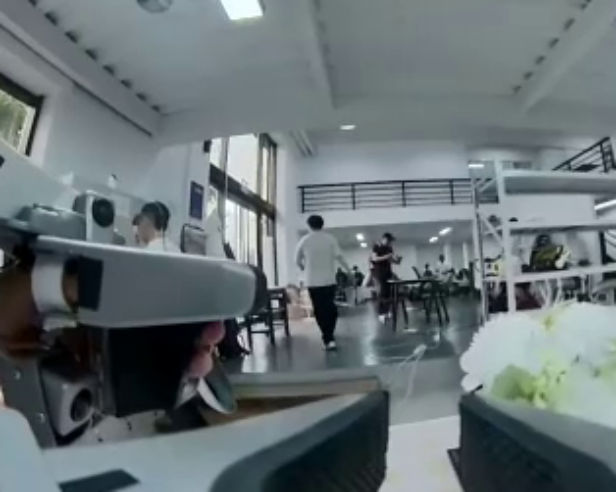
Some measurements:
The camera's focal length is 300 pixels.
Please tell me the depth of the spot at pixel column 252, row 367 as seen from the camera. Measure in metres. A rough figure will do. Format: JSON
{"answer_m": 3.27}
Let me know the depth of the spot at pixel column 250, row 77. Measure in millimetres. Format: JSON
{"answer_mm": 2676}
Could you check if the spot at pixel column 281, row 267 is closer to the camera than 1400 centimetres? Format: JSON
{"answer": true}
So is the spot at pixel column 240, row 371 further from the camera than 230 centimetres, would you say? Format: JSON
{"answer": true}
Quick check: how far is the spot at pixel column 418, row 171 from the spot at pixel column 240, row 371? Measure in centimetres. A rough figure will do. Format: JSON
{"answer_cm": 447}
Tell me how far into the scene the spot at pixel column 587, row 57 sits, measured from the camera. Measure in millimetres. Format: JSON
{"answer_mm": 1556}
